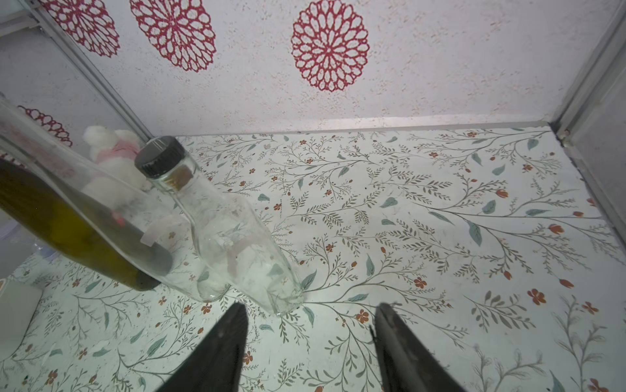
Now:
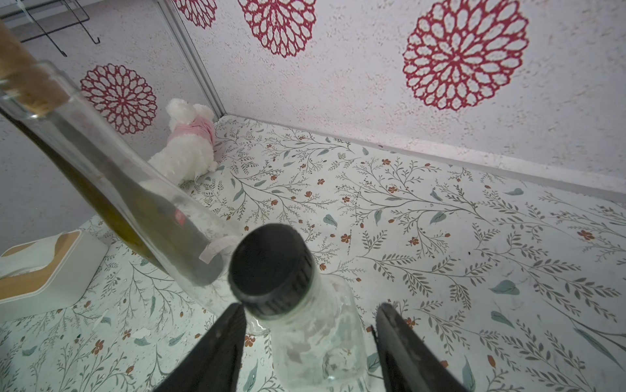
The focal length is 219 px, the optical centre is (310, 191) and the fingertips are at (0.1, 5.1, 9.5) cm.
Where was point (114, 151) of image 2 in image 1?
[38, 137]
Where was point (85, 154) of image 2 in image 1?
[8, 136]
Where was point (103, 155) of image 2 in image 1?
[26, 138]
